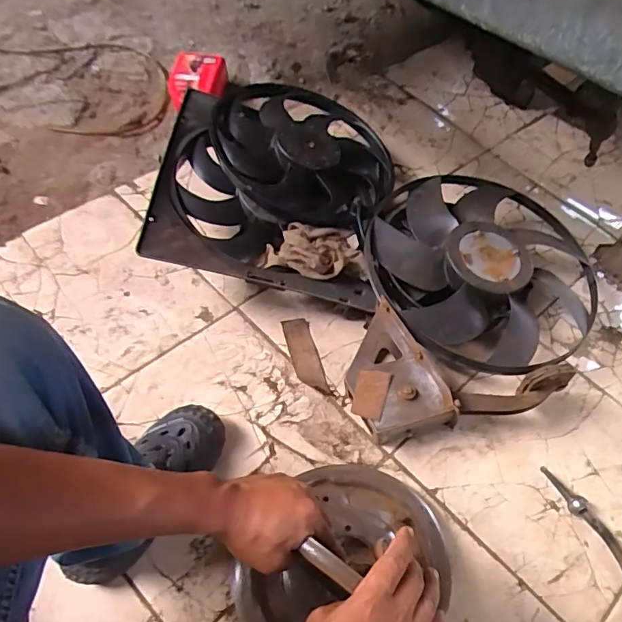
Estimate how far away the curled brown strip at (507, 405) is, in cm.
83.3
